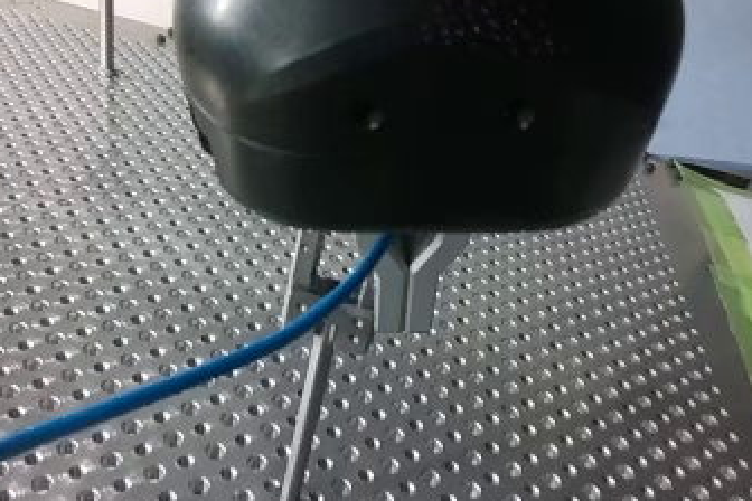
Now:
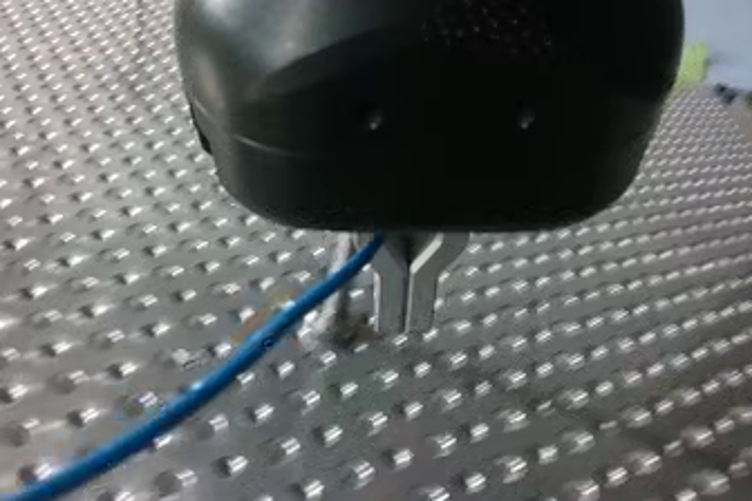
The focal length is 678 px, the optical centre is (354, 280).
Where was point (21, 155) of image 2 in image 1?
[27, 351]
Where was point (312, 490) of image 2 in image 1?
out of view
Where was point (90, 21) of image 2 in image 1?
[69, 161]
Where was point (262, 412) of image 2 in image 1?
out of view
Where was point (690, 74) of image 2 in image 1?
hidden
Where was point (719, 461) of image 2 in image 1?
out of view
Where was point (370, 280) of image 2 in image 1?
[316, 457]
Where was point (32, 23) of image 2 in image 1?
[18, 173]
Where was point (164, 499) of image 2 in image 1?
out of view
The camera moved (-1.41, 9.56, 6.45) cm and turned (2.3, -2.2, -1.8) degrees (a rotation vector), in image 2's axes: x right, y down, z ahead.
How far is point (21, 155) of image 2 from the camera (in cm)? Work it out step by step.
In image 1: (27, 351)
Lens distortion: small
Without the rotation = (27, 351) rotated by (-2.3, 2.2, 1.8) degrees = (55, 367)
Parallax in y = 367 - 155 = 212 px
Pixels from centre = 367 - 280 = 87 px
Depth = (focal length * move down - pixels from centre * move ahead) / parallax = (678 * 9.56 - 87 * 6.45) / 212 = (6481.68 - 561.15) / 212 = 5920.53 / 212 = 27.9 cm
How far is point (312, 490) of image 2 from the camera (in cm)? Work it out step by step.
In image 1: out of view, so can't triangulate
Estimated depth ~ 16.9 cm
